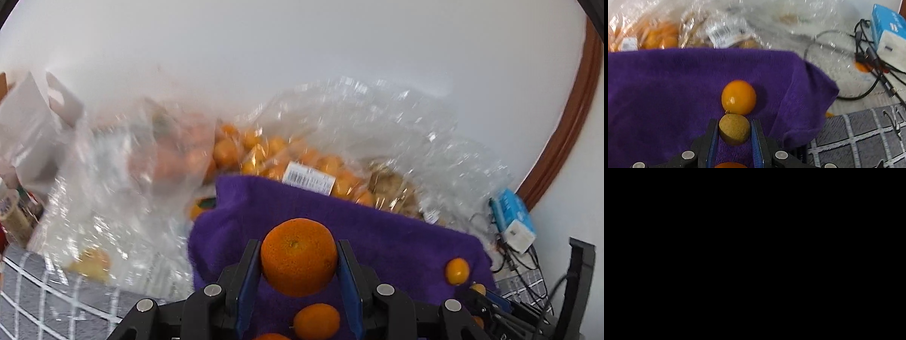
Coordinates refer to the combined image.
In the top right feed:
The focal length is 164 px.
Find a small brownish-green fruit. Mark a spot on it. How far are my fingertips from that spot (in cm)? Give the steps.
Where the fingertips would meet: pixel (735, 127), depth ≈ 12.9 cm
Small brownish-green fruit: pixel (734, 129), depth ≈ 10.6 cm
Ahead = object depth - fingertip depth = 10.6 - 12.9 = -2.3 cm
Right of the fingertips ≈ -0.1 cm
Down from the fingertips ≈ -0.5 cm
Total distance = √(ahead² + right² + down²) = √((-2.3)² + (-0.1)² + (-0.5)²) = 2.4 cm
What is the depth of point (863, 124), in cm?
13.0
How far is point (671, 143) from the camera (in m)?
0.147
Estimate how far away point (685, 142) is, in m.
0.147
